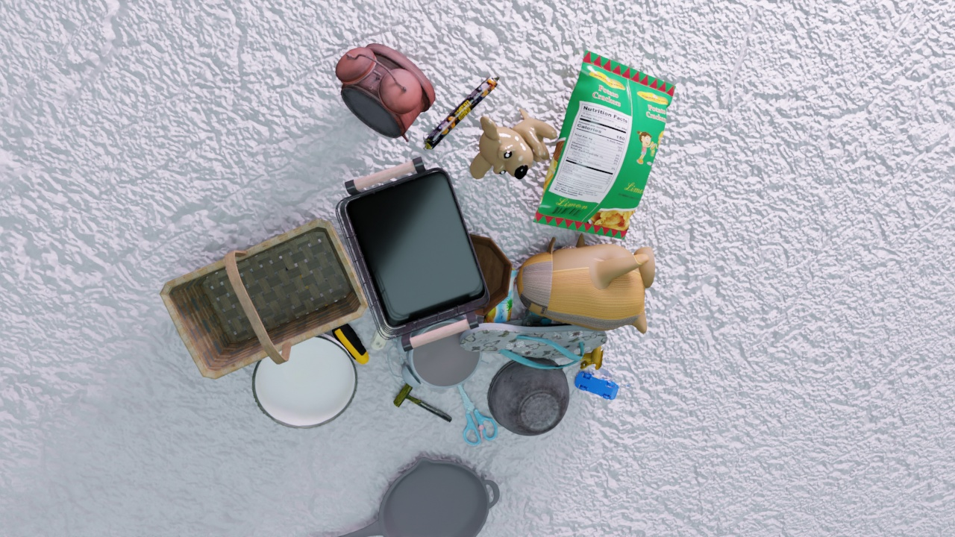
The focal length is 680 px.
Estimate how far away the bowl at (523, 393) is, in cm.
115.4
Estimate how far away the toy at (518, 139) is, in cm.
101.0
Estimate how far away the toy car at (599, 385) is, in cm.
120.8
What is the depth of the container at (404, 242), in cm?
97.2
